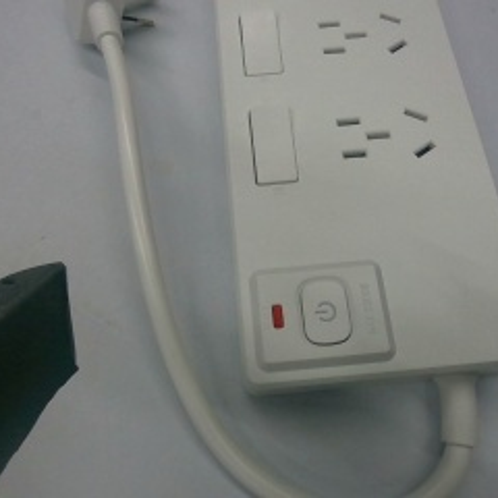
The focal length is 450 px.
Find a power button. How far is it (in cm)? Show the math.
Location: (326, 326)
Edge pixels: (321, 279), (329, 343)
Size in pixels = sqrt((329 - 321)^2 + (343 - 279)^2) = 64 px
True size: about 1.8 cm
Distance = focal length * true size / size in pixels = 450 * 1.8 / 64 = 12.7 cm
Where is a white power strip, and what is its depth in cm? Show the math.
Location: (378, 272)
Edge pixels: (232, 197), (491, 177)
Size in pixels = sqrt((491 - 232)^2 + (197 - 177)^2) = 260 px
True size: about 8.3 cm
Distance = focal length * true size / size in pixels = 450 * 8.3 / 260 = 14.4 cm
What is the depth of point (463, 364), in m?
0.125
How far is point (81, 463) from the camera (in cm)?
14.1
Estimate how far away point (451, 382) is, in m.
0.134
